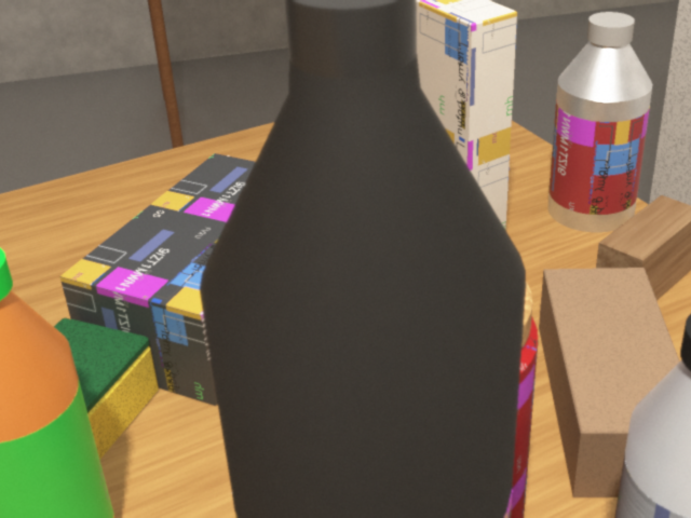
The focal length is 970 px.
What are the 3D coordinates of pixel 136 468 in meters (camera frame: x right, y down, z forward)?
(-0.113, 0.114, 0.527)

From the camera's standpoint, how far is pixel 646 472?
0.360 metres

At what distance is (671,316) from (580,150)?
13.4cm

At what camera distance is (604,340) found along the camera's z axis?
1.721ft

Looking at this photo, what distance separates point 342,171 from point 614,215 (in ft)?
1.680

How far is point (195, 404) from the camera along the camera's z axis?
1.863ft

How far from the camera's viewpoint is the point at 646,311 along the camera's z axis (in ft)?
1.785

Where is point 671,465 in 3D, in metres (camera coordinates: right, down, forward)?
(0.119, 0.076, 0.350)

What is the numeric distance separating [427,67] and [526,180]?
0.191 meters

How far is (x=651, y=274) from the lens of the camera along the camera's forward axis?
60.4 centimetres

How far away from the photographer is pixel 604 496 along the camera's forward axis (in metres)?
0.491

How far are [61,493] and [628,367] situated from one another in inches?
11.34

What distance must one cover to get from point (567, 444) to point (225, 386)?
0.300 meters

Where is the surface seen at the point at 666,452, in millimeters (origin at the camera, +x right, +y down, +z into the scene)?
(118, 71, 351)

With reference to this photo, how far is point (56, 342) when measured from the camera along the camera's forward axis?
0.415 metres

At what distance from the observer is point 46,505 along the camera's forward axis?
1.403 ft

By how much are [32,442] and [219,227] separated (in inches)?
8.77

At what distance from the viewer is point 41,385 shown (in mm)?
401
